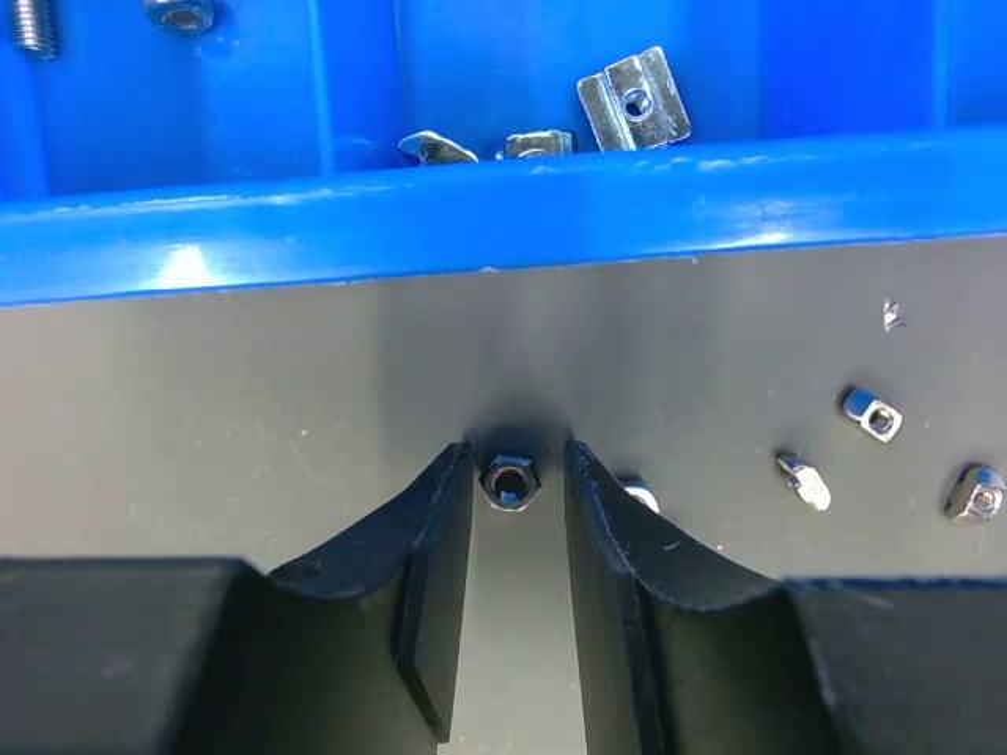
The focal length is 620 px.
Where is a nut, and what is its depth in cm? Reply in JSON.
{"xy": [509, 480], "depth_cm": 15.1}
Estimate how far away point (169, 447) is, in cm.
15.3
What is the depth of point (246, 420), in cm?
15.2
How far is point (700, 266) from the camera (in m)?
0.145
